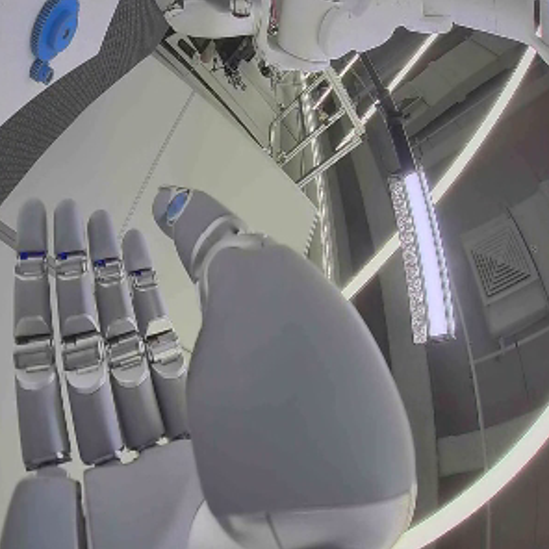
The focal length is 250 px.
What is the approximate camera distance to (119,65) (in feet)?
1.37

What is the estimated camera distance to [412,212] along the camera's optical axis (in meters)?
0.65

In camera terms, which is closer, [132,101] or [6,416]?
[6,416]

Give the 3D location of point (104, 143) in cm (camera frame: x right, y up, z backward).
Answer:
(-81.8, 55.0, -100.6)

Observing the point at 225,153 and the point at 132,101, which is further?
the point at 225,153

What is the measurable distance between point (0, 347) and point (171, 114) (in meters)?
1.27

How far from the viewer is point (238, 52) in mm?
1706

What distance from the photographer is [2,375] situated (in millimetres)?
531

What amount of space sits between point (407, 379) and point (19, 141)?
3.12 metres

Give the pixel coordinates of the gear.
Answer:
(56, 15)

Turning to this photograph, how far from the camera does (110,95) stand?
946 millimetres

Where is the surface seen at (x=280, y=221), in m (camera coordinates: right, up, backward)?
(0.044, 0.260, -1.562)

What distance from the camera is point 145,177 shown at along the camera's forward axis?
1249 mm

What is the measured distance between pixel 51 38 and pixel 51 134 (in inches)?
9.15

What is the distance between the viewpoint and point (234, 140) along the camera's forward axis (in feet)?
4.45

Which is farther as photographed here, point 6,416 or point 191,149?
point 191,149

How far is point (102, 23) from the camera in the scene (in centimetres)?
22.8

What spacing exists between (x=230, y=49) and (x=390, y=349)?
2810 mm
